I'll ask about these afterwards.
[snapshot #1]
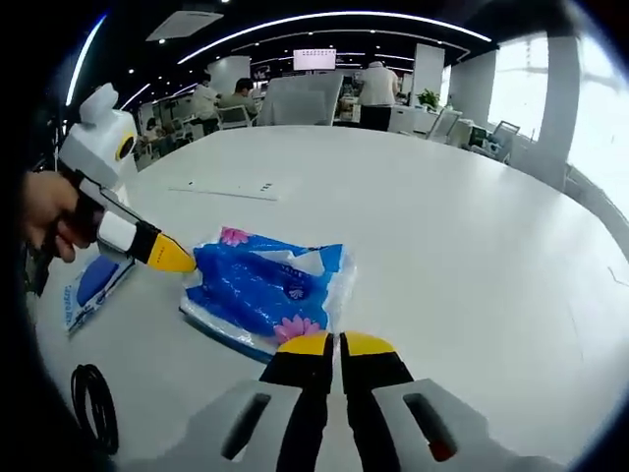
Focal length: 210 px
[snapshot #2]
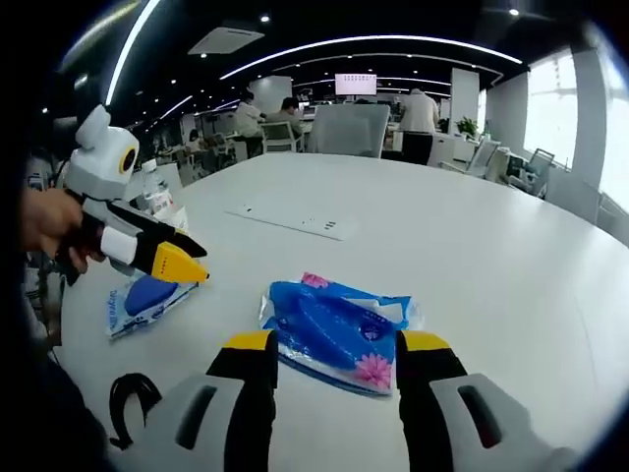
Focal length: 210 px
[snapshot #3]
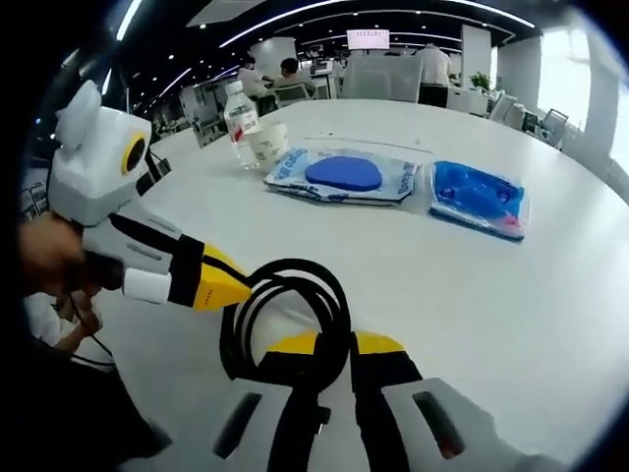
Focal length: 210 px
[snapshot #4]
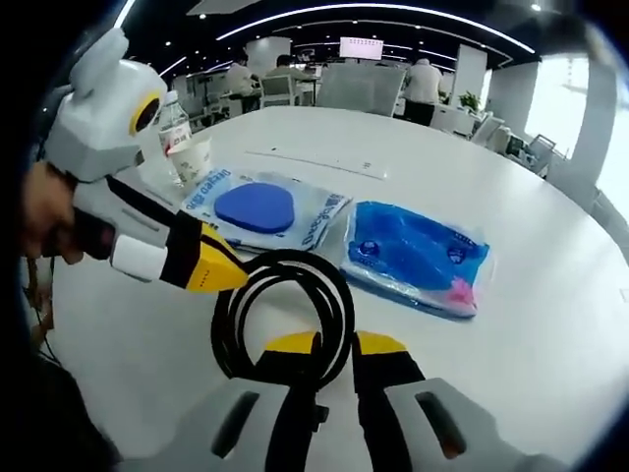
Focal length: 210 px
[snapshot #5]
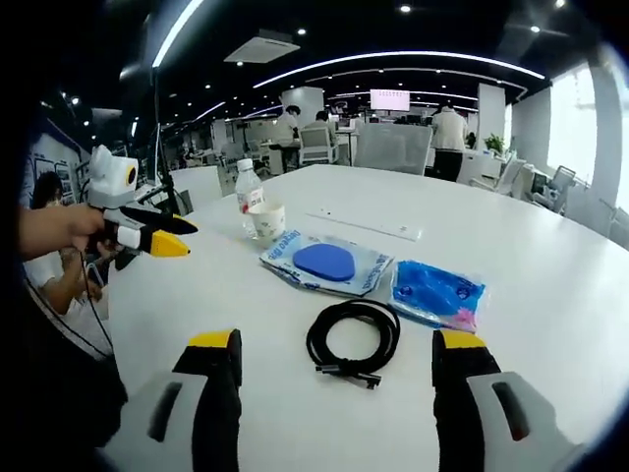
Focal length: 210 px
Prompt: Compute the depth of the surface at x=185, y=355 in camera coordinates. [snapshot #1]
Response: 12.2 cm

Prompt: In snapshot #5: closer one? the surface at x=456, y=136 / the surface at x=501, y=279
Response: the surface at x=501, y=279

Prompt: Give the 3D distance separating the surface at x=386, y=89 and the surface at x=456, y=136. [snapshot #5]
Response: 130.3 cm

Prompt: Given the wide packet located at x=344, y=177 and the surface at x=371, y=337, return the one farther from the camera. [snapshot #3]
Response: the wide packet located at x=344, y=177

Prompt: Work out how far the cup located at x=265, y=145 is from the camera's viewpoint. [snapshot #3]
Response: 30.4 cm

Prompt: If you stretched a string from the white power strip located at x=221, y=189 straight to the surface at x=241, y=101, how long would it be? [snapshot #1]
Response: 265.3 cm

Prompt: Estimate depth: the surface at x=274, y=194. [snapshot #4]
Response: 25.4 cm

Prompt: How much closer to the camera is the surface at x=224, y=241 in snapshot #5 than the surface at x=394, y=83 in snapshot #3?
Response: 34.2 cm

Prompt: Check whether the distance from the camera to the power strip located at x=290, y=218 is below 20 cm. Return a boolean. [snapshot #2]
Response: false

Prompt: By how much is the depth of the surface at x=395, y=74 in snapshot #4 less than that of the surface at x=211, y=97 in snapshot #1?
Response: 172.1 cm

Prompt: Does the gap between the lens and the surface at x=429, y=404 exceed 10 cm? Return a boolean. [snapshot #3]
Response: false

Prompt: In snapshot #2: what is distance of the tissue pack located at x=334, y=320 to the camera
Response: 17.2 cm

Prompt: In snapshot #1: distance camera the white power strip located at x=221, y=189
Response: 33.1 cm

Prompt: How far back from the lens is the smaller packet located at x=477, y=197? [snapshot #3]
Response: 20.3 cm

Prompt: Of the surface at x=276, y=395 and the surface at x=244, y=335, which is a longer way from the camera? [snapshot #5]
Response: the surface at x=244, y=335

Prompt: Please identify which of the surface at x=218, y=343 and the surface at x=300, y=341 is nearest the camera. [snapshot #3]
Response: the surface at x=300, y=341

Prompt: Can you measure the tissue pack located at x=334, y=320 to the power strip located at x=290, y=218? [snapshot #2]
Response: 26.8 cm

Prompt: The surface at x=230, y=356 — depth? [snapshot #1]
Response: 13.1 cm

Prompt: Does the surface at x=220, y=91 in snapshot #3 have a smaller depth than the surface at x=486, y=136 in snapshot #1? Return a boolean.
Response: false

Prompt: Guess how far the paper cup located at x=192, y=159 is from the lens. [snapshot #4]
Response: 23.6 cm

